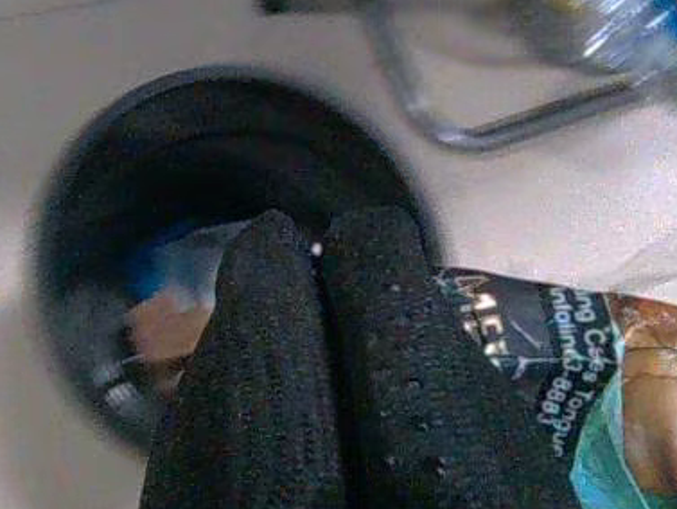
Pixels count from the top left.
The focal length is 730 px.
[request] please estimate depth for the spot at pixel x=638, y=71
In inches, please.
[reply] Its depth is about 7.1 in.
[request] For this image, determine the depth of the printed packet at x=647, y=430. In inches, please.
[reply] Approximately 4.6 in.
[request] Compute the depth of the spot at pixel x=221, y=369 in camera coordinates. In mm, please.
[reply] Approximately 66 mm.
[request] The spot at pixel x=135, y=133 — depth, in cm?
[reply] The camera is 46.1 cm from the spot at pixel x=135, y=133.
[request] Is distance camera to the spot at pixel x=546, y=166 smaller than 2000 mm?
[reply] yes
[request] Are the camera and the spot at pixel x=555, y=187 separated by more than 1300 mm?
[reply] no
